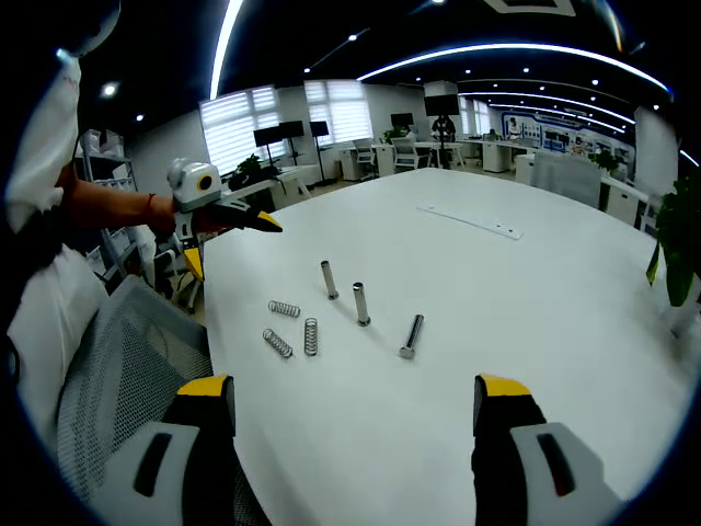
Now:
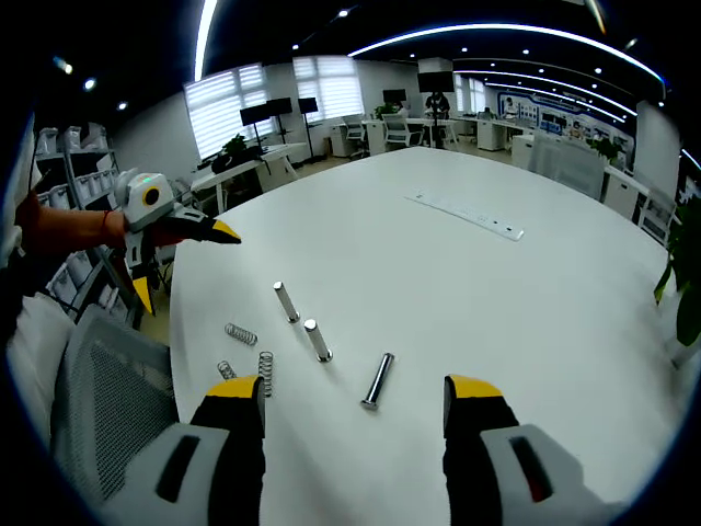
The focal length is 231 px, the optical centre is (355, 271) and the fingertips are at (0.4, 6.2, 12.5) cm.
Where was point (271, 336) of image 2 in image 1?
[312, 309]
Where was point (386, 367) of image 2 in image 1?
[417, 325]
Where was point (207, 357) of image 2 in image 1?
[246, 332]
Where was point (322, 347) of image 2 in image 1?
[364, 309]
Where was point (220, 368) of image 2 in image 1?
[265, 336]
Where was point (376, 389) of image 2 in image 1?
[410, 340]
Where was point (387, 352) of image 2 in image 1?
[417, 314]
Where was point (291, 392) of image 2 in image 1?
[335, 350]
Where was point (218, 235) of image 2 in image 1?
[261, 223]
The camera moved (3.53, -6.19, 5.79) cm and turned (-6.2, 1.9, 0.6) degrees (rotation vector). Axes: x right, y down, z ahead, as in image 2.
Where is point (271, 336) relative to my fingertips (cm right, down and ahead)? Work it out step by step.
Match in image 1: (312, 309)
Lens distortion: too large to triangulate
Depth by eye ≈ 27.3 cm
Right of the camera ≈ -10.7 cm
Down from the camera ≈ 8.4 cm
Offset = (right, down, depth) − fingertips = (-10.7, 8.4, 27.3) − (0.4, 6.2, 12.5) = (-11.1, 2.2, 14.8) cm
Is that point where the fingertips would close? no
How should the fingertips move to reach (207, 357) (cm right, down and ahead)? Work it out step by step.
Match in image 1: (246, 332)
Lens distortion: too large to triangulate
Depth by eye ≈ 25.2 cm
Right of the camera ≈ -20.1 cm
Down from the camera ≈ 11.7 cm
Offset = (right, down, depth) − fingertips = (-20.1, 11.7, 25.2) − (0.4, 6.2, 12.5) = (-20.5, 5.5, 12.7) cm
Is that point where the fingertips would close? no
